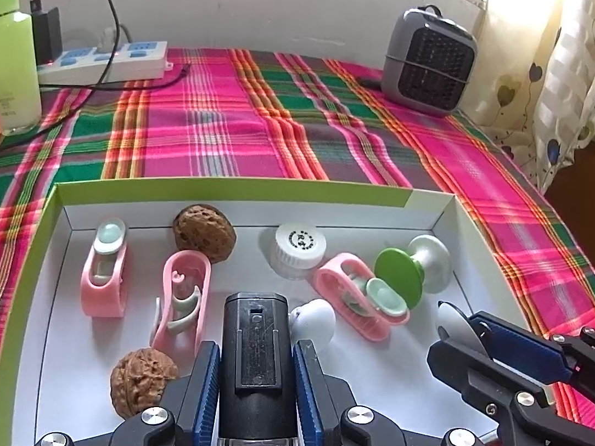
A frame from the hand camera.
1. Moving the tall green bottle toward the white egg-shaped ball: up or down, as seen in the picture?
down
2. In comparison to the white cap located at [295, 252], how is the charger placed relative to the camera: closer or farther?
farther
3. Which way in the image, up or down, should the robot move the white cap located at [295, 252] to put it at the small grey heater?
up
